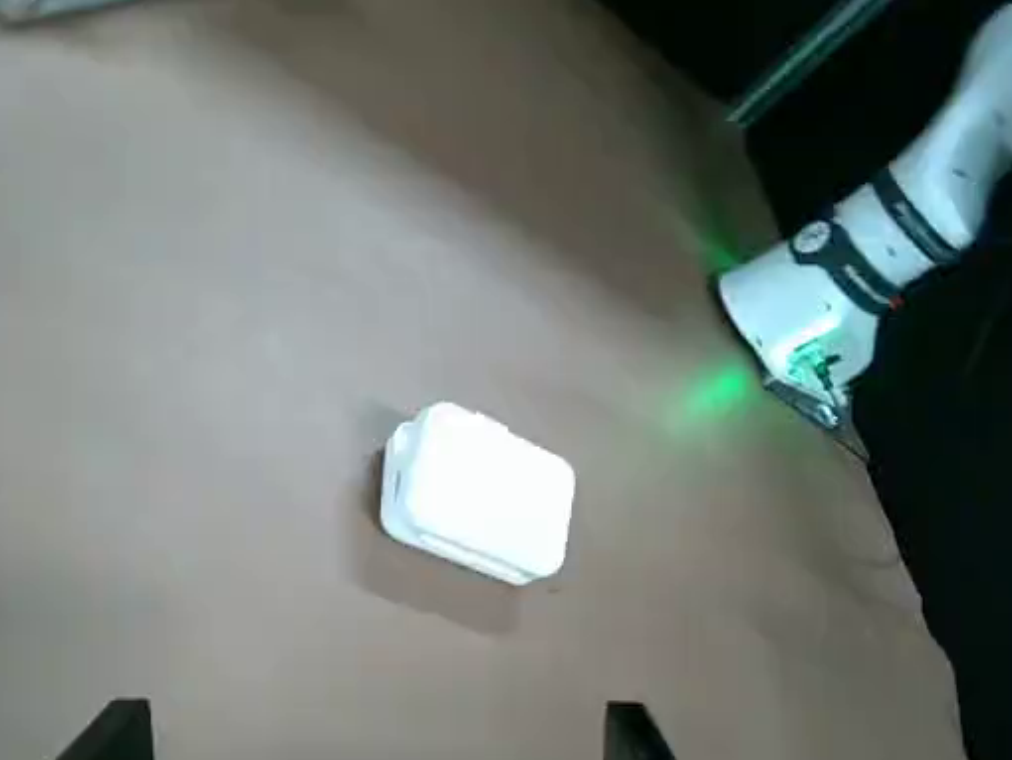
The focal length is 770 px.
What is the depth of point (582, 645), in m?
0.476
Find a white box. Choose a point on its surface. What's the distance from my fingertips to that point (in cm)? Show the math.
Where the fingertips would meet: pixel (383, 715), depth ≈ 15.6 cm
White box: pixel (475, 493), depth ≈ 41.7 cm
Forward = object depth - fingertip depth = 41.7 - 15.6 = 26.1 cm
Right of the fingertips ≈ 3.6 cm
Down from the fingertips ≈ -3.6 cm
Total distance = √(forward² + right² + down²) = √(26.1² + 3.6² + (-3.6)²) = 26.6 cm
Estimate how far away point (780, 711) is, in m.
0.569
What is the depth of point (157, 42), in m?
0.517
